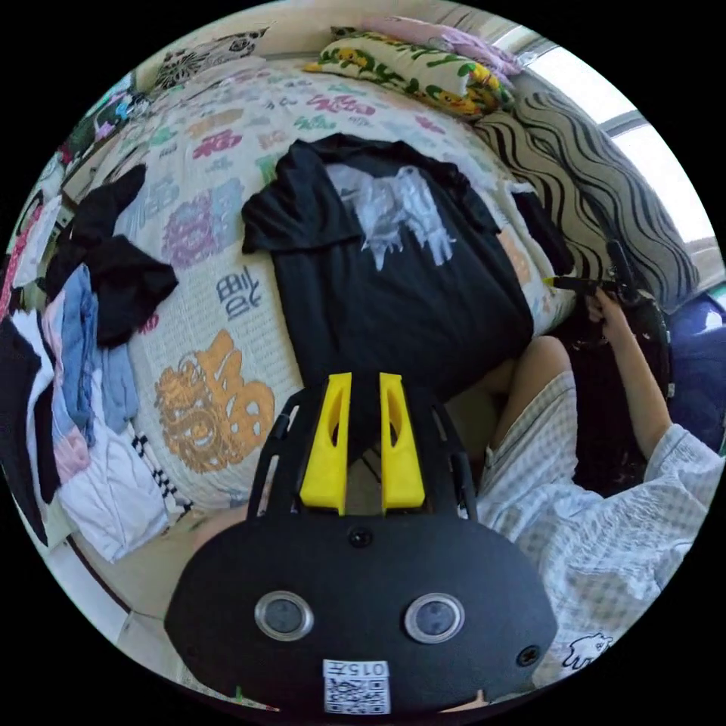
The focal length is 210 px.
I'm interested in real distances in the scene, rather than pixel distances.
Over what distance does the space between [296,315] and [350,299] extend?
95 mm

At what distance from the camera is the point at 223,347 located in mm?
297

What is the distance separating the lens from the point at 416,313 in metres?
0.385

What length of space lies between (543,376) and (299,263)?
574 mm

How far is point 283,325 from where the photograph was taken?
1.057 feet

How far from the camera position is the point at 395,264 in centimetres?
37.4

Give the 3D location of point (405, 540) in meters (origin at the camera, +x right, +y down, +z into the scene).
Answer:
(0.010, 0.044, 0.045)

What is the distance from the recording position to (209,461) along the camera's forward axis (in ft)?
0.907

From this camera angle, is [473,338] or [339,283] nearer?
[339,283]

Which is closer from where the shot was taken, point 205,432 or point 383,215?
point 205,432

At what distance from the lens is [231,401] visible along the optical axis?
29.8 cm

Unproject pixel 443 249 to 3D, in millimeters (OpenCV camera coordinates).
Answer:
(171, -269, 406)

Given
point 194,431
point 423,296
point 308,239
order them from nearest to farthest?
point 194,431, point 308,239, point 423,296

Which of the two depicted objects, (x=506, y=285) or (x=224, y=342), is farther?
(x=506, y=285)

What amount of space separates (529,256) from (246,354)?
0.842m

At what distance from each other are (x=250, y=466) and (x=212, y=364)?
179mm

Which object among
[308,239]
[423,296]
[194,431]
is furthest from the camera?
[423,296]

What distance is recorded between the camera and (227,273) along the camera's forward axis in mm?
296

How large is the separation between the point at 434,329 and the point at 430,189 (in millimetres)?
379

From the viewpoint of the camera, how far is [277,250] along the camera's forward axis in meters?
0.310

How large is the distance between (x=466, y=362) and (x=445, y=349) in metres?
0.065

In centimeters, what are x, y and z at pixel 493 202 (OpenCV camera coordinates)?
(41.9, -55.4, 48.7)

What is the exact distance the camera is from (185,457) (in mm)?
261
